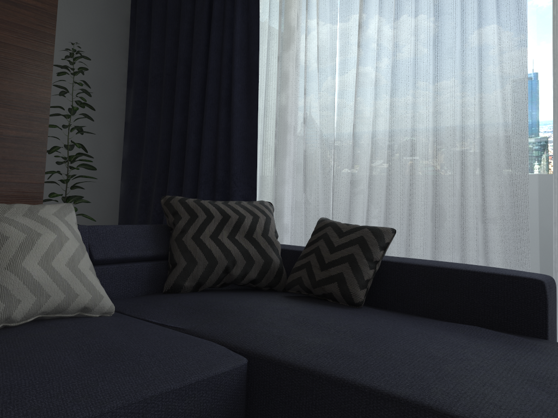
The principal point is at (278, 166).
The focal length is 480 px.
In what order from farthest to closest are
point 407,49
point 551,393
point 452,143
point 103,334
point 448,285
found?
point 407,49, point 452,143, point 448,285, point 103,334, point 551,393

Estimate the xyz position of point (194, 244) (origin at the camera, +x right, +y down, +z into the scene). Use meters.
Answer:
(-0.38, 0.35, 2.17)

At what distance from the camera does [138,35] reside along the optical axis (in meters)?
4.30

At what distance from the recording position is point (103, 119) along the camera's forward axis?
4219mm

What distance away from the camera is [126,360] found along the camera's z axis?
123cm

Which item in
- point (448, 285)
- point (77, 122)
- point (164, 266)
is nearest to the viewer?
point (448, 285)

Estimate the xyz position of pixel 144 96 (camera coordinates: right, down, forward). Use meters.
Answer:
(-1.19, -0.62, 4.26)

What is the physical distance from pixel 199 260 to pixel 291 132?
1.42m

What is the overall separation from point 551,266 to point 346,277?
1108mm

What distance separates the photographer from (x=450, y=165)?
8.49 feet

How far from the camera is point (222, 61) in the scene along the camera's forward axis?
362 centimetres

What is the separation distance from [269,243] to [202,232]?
319 mm

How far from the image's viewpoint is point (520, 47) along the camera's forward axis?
7.83 ft

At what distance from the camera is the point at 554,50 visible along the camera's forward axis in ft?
7.77

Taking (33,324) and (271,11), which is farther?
(271,11)

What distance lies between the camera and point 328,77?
10.3 feet

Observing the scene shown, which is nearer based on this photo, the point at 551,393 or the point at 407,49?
the point at 551,393

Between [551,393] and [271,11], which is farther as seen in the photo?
[271,11]

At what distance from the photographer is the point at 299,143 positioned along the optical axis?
3.22m

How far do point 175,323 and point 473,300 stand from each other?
110 cm

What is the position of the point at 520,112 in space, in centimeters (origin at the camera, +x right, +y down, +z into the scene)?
(119, -26, 237)

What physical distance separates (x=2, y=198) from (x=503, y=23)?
9.15 feet

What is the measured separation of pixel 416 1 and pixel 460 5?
26 centimetres
